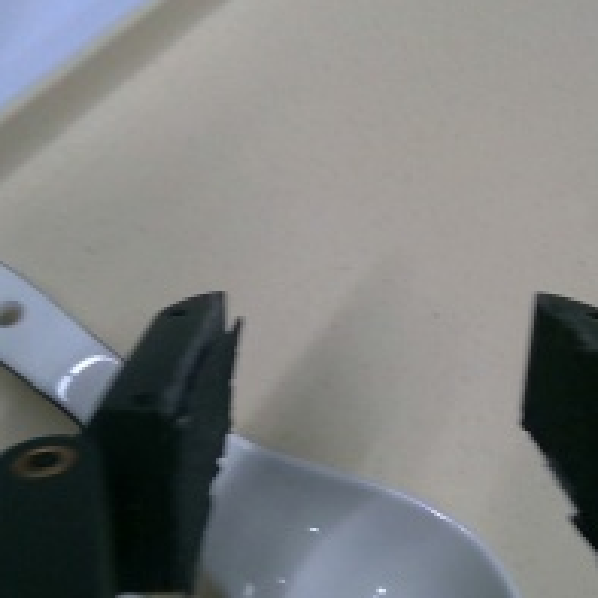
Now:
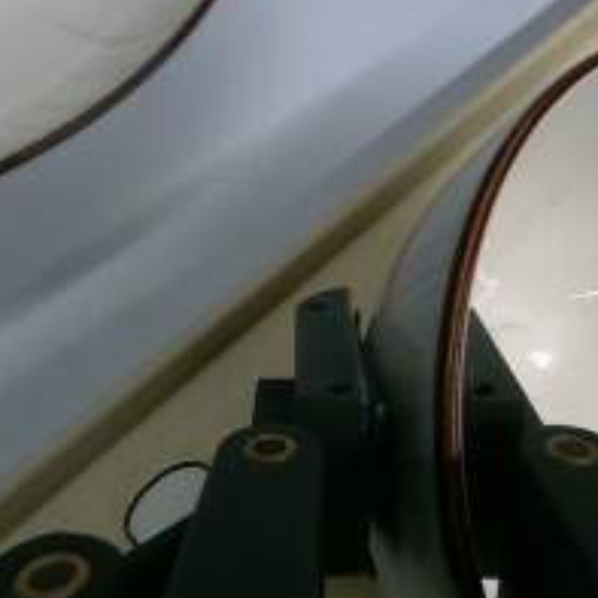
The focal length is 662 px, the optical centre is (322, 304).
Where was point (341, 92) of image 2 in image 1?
[98, 4]
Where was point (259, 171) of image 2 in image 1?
[30, 66]
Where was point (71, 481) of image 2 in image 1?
out of view
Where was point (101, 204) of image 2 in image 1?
out of view
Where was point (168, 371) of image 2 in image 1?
out of view
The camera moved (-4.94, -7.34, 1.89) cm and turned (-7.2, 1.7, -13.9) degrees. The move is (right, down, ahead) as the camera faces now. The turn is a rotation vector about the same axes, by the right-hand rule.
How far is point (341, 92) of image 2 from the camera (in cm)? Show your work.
Same point in image 1: (98, 4)
Lens distortion: small
Without the rotation = (98, 4) rotated by (7.2, -1.7, 13.9) degrees = (155, -159)
Shift in y = -159 − 92 = -251 px
Pixels from centre = -159 − 304 = -463 px
Depth = (focal length × move down − pixels from centre × move ahead) / shift = (662 × (-7.34) − (-463) × 1.89) / (-251) = (-4859.08 − (-875.07)) / (-251) = -3984.01 / (-251) = 15.9 cm
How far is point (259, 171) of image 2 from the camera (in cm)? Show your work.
Same point in image 1: (30, 66)
Lens distortion: small
Without the rotation = (30, 66) rotated by (7.2, -1.7, 13.9) degrees = (69, -108)
Shift in y = -108 − 171 = -279 px
Pixels from centre = -108 − 304 = -412 px
Depth = (focal length × move down − pixels from centre × move ahead) / shift = (662 × (-7.34) − (-412) × 1.89) / (-279) = (-4859.08 − (-778.68)) / (-279) = -4080.4 / (-279) = 14.6 cm
